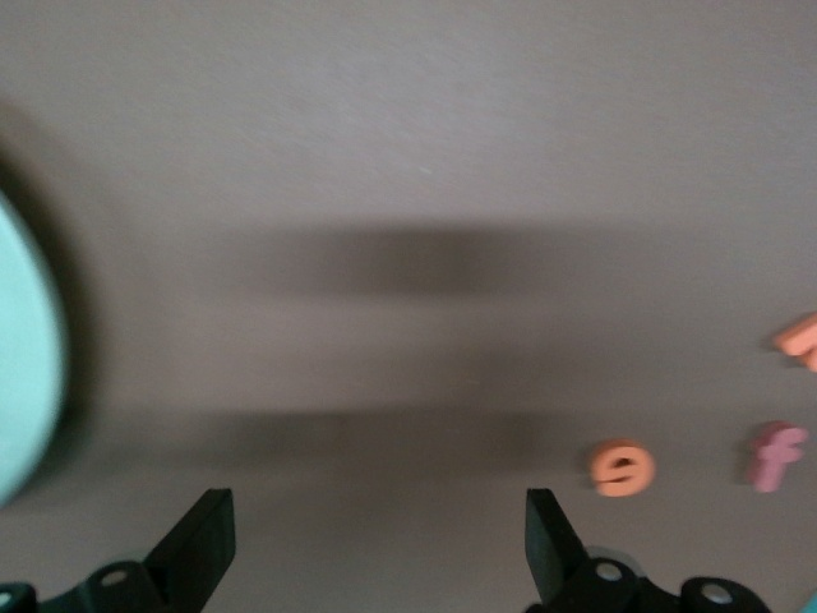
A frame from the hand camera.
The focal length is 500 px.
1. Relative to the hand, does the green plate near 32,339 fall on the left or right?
left
